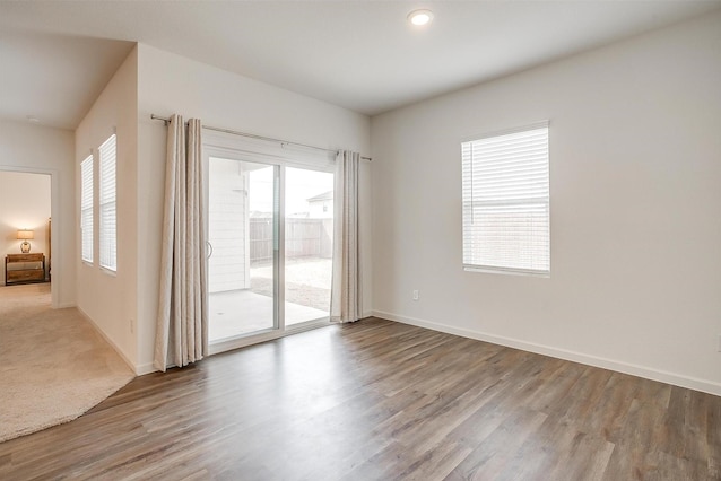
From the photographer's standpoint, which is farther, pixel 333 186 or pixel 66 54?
pixel 333 186

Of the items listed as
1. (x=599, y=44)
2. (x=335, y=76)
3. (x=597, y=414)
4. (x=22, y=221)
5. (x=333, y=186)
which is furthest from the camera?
(x=22, y=221)

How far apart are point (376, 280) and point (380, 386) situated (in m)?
2.40

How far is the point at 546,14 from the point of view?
269cm

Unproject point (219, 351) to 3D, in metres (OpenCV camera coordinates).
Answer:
(-1.41, 1.12, 3.69)

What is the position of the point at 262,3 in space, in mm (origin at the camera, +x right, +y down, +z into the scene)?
(-687, -1664, 2579)

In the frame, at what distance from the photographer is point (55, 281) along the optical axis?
5883 mm

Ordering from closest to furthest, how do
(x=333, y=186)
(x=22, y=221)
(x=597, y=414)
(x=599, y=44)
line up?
(x=597, y=414) → (x=599, y=44) → (x=333, y=186) → (x=22, y=221)

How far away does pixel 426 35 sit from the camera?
9.83 ft

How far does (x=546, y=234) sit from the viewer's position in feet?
11.8

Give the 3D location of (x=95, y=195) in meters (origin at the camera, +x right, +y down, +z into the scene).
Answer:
(-3.34, -0.56, 4.63)

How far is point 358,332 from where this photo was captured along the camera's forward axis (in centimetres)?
442

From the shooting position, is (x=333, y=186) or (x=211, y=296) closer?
(x=211, y=296)

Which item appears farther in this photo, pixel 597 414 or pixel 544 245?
pixel 544 245

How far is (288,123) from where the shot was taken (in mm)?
4252

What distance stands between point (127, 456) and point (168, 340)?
54.7 inches

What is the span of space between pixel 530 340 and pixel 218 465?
3059 millimetres

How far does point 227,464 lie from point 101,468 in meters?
0.65

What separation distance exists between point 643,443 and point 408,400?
1403mm

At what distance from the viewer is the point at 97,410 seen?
253 cm

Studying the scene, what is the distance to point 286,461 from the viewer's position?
1953 millimetres

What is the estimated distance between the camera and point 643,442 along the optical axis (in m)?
2.14

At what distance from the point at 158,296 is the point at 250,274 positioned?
3.13 ft
